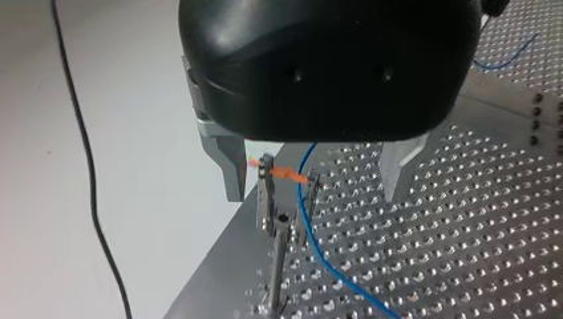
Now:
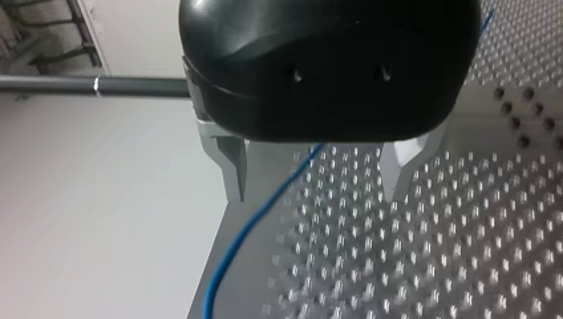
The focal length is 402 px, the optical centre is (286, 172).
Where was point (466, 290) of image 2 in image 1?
[439, 216]
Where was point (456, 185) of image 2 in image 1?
[466, 154]
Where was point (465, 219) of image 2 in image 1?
[460, 177]
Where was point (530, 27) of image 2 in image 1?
out of view
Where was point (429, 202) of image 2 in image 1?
[441, 159]
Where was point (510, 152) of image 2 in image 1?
[520, 144]
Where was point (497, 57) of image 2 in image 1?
[554, 68]
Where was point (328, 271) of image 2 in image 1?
[355, 178]
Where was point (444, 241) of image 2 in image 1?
[439, 185]
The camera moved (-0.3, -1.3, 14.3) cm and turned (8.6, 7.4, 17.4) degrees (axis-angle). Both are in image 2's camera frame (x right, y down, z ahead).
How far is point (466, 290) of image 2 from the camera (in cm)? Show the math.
In image 1: (439, 216)
Lens distortion: small
Without the rotation = (439, 216) rotated by (-8.6, -7.4, -17.4) degrees = (400, 235)
Parallax in x = 400 - 466 = -66 px
Pixels from centre = 400 - 286 = 114 px
Depth = (focal length × move right - pixels from centre × move ahead) / parallax = (402 × (-0.3) - 114 × 14.3) / (-66) = (-120.6 - 1630.2) / (-66) = -1750.8 / (-66) = 26.5 cm
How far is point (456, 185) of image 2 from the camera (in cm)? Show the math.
In image 1: (466, 154)
Lens distortion: small
Without the rotation = (466, 154) rotated by (-8.6, -7.4, -17.4) degrees = (403, 170)
Parallax in x = 403 - 456 = -53 px
Pixels from centre = 403 - 286 = 117 px
Depth = (focal length × move right - pixels from centre × move ahead) / parallax = (402 × (-0.3) - 117 × 14.3) / (-53) = (-120.6 - 1673.1) / (-53) = -1793.7 / (-53) = 33.8 cm
